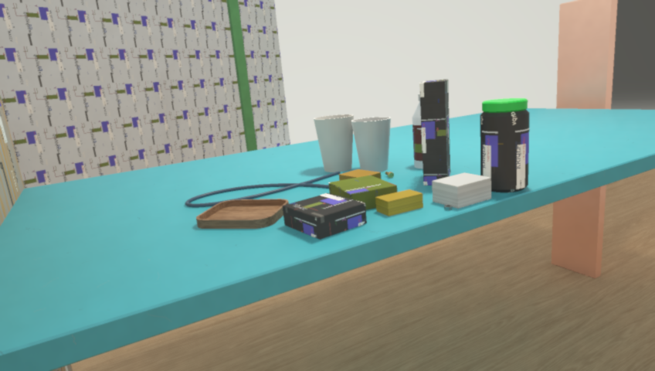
What depth would a depth sensor at the camera report for the cup at (335, 141)? No need to be exact. Don't use digits.
Answer: eighty-seven centimetres
What depth would a depth sensor at the camera report for the spot at (370, 174)? No need to be exact. Don't use digits.
Answer: seventy-three centimetres
What depth would a depth sensor at the camera report for the jar at (505, 144)? No need to be exact. Don't use digits.
Answer: sixty-two centimetres
